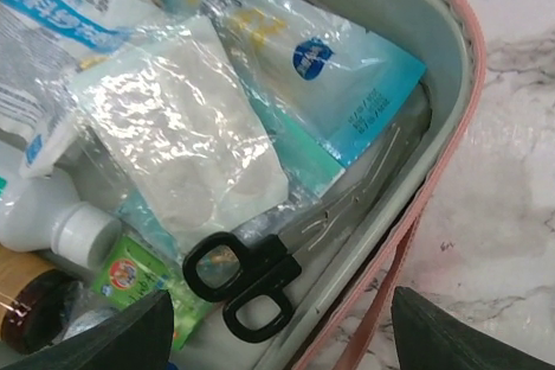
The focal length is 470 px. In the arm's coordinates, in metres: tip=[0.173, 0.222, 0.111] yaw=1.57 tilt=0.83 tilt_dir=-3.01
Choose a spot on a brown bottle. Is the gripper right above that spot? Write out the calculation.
Brown bottle: at (4, 291)
Spot straight below the gripper: (313, 269)
Gap right in the picture ≈ -0.141 m
Gap up in the picture ≈ -0.006 m
Picture right, in the arm's axes = (cos(yaw), sin(yaw)) = (cos(1.57), sin(1.57)) = (0.001, 1.000)
Picture up, in the arm's axes = (-sin(yaw), cos(yaw)) = (-1.000, 0.001)
Move = gap right * picture right + gap up * picture up = -0.141 * (0.001, 1.000) + (-0.006) * (-1.000, 0.001) = (0.006, -0.141) m
Goal = tip + move = (0.173, 0.222) + (0.006, -0.141) = (0.179, 0.081) m
Length of the move = sqrt(0.006^2 + (-0.141)^2) = 0.141 m
Lined up (within 0.02 m)? 0.141 >= 0.02, so no
